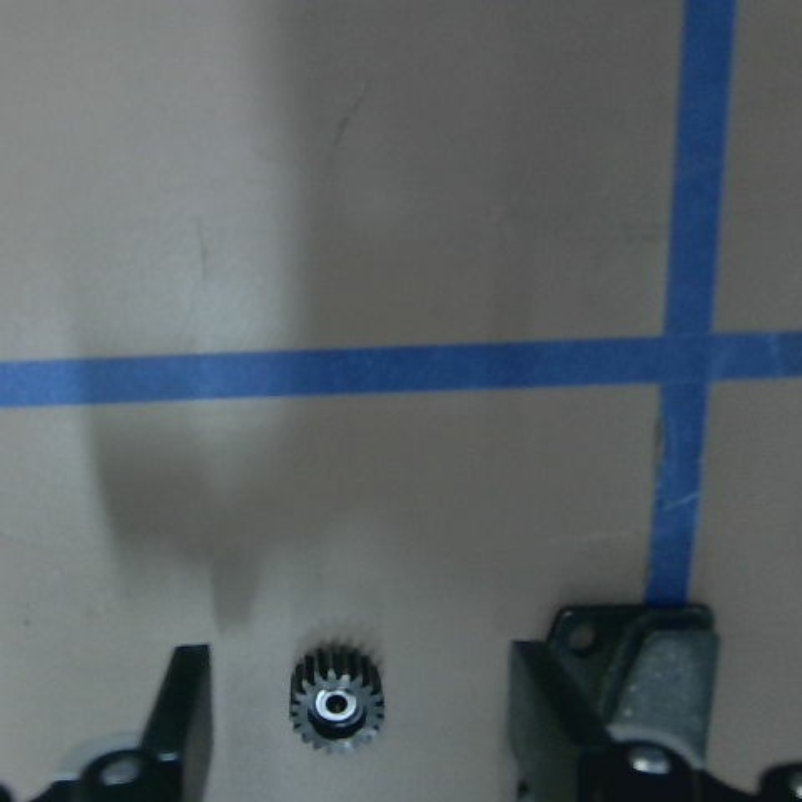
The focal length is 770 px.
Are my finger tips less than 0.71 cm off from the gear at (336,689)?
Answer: no
